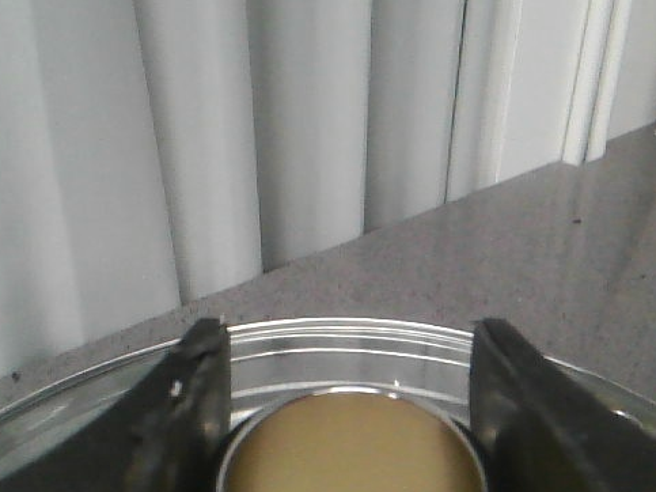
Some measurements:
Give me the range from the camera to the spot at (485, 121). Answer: 69 centimeters
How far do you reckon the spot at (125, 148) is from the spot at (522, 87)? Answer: 43 centimeters
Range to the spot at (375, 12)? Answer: 56 centimeters
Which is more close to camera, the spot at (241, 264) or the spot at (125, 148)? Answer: The spot at (125, 148)
